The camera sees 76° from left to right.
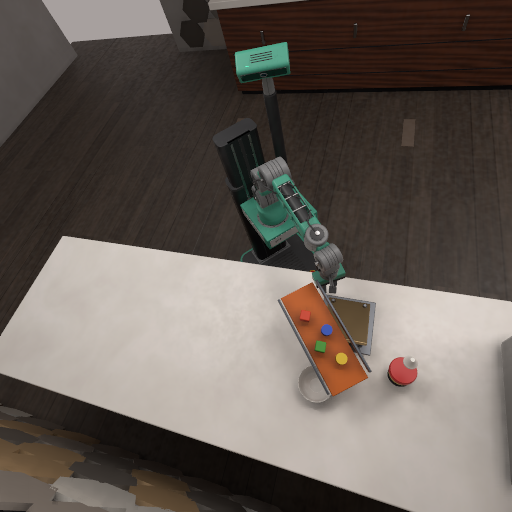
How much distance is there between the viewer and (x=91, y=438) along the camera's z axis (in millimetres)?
2098

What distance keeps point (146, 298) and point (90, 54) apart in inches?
205.63

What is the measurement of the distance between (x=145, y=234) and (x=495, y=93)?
11.203 feet

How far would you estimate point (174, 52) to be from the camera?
14.880 ft

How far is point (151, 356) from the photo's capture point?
136.9cm

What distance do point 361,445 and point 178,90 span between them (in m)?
4.19

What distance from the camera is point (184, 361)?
52.34 inches

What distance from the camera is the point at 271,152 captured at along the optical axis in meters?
3.17

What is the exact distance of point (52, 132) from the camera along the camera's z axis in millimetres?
4144

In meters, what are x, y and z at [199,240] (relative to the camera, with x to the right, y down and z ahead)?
(-0.485, -0.133, 2.815)

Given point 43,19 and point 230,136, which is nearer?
point 230,136

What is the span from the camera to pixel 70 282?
1654 mm

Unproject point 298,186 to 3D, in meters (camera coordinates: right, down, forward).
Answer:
(0.374, -0.612, 2.892)

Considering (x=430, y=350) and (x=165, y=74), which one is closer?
(x=430, y=350)

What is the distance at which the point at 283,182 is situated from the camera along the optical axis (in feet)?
3.78

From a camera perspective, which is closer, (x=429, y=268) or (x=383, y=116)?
(x=429, y=268)

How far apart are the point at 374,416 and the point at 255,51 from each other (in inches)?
50.80

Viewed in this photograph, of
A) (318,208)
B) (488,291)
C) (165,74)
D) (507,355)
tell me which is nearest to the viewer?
(507,355)

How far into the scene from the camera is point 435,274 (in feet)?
7.40

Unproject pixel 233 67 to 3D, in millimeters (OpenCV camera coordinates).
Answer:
(-236, -1978, 3445)

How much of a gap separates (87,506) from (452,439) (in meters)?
1.15

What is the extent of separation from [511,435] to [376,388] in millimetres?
384

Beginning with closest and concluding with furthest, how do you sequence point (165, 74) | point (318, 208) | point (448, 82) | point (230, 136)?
point (230, 136) → point (318, 208) → point (448, 82) → point (165, 74)
